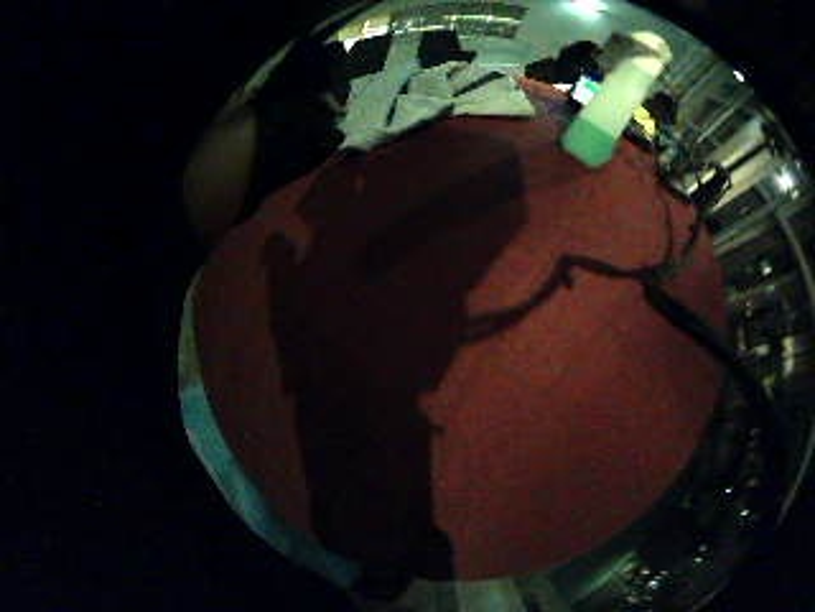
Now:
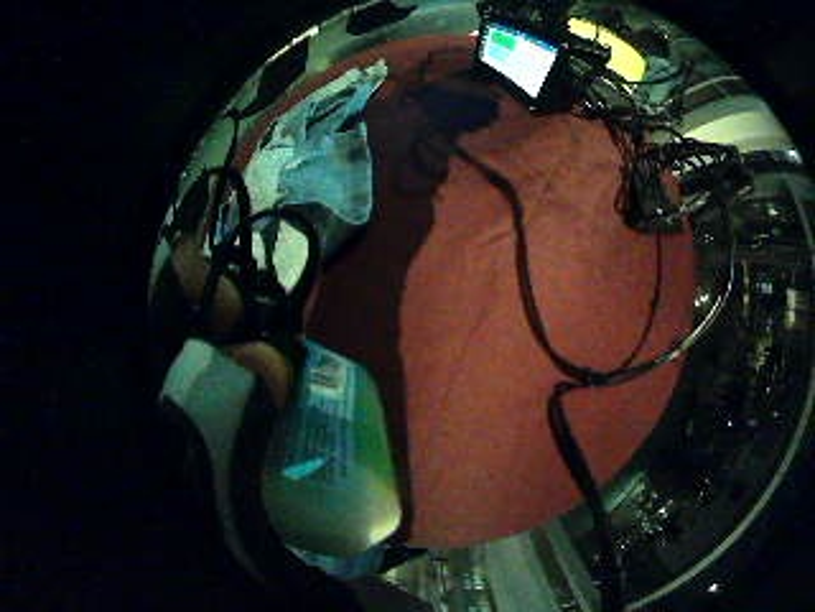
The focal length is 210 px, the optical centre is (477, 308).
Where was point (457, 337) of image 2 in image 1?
[592, 180]
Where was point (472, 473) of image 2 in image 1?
[621, 313]
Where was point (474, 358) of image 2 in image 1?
[606, 193]
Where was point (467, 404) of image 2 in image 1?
[607, 221]
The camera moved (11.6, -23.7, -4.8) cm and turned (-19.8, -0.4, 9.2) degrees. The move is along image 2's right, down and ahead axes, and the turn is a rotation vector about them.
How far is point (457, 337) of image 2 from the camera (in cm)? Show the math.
In image 1: (592, 180)
Lens distortion: too large to triangulate
Estimated depth ≈ 16.5 cm
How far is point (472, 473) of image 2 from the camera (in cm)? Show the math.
In image 1: (621, 313)
Lens distortion: too large to triangulate
Estimated depth ≈ 17.7 cm
